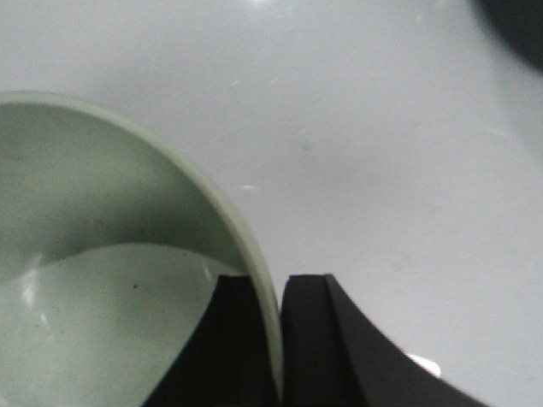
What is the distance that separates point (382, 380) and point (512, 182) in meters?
0.210

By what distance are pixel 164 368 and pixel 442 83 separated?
0.211 metres

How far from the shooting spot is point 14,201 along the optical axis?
14.8 cm

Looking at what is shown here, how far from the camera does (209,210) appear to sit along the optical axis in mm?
249

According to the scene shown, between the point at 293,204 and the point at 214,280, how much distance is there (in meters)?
0.101

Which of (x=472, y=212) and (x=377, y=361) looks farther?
(x=472, y=212)

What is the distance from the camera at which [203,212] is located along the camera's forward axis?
0.243 m

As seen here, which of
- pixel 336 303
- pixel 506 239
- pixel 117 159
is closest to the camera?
pixel 336 303

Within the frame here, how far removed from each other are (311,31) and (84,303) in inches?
7.72

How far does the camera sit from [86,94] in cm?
26.8

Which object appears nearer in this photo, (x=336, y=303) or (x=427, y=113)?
(x=336, y=303)

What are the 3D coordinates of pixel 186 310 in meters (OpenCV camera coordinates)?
(-0.032, 0.041, 0.161)

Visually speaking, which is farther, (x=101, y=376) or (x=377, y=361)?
(x=101, y=376)

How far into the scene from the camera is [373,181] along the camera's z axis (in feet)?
0.815

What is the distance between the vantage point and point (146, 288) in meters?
0.162

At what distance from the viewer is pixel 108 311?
160mm

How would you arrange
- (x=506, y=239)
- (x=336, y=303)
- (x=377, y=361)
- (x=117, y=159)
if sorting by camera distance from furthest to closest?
(x=506, y=239), (x=117, y=159), (x=336, y=303), (x=377, y=361)

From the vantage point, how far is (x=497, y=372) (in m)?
0.238

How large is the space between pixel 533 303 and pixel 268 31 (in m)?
0.219

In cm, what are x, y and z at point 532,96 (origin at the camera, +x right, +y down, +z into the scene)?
(14.9, -6.1, 24.2)

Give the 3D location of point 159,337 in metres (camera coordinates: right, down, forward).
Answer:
(-0.042, 0.050, 0.159)

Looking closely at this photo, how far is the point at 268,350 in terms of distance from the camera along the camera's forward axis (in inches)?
3.33

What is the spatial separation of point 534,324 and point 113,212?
0.229 meters
